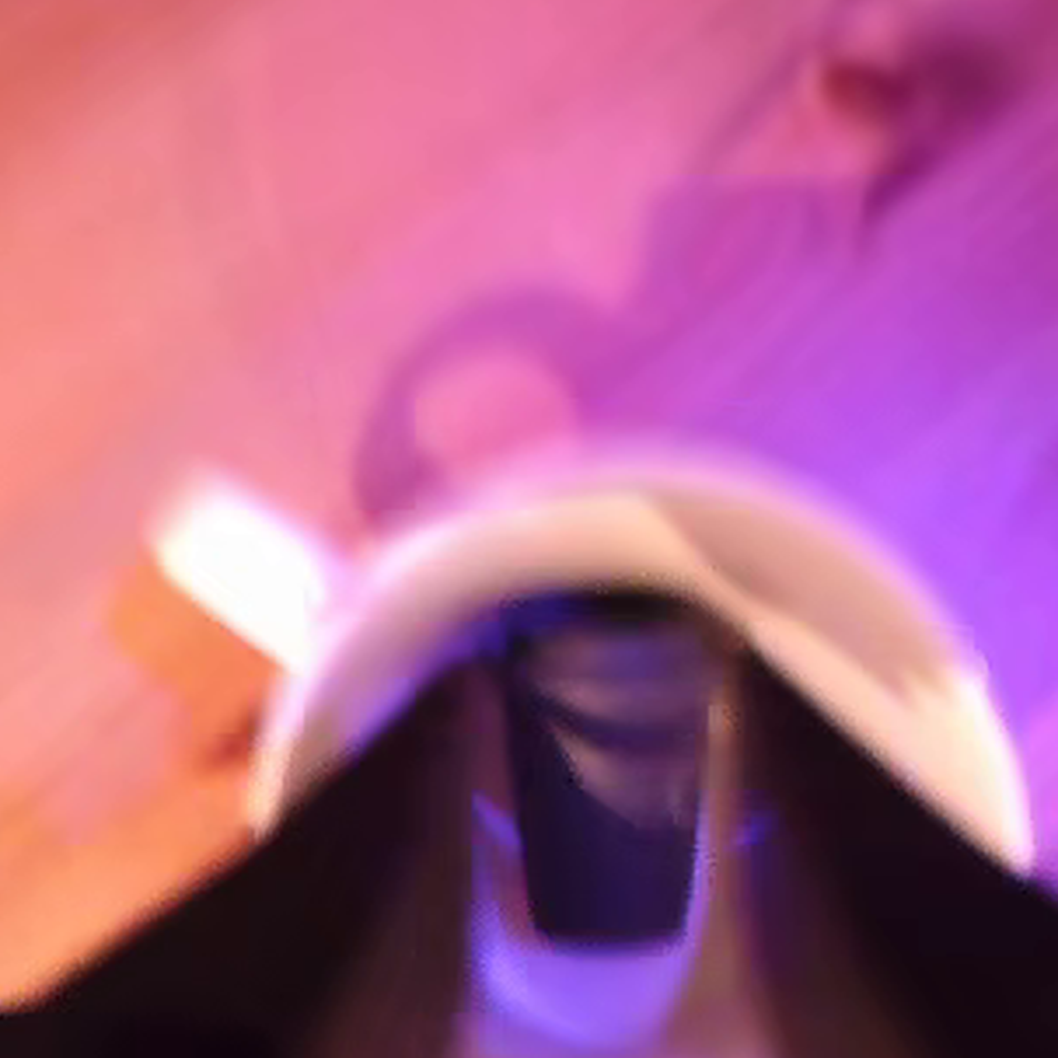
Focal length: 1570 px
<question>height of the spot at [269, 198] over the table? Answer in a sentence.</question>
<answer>Its height is 0.0 centimetres.</answer>
